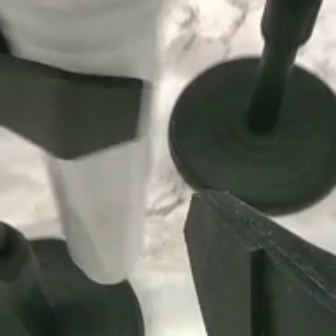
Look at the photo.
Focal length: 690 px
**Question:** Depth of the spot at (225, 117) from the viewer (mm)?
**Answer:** 442

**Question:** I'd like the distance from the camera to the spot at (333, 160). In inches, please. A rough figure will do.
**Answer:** 17

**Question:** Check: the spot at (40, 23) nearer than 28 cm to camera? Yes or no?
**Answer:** yes

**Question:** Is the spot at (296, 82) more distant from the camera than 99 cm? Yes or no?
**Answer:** no

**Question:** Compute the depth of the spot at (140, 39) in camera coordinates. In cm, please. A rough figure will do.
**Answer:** 16

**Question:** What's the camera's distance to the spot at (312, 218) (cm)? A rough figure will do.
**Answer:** 43

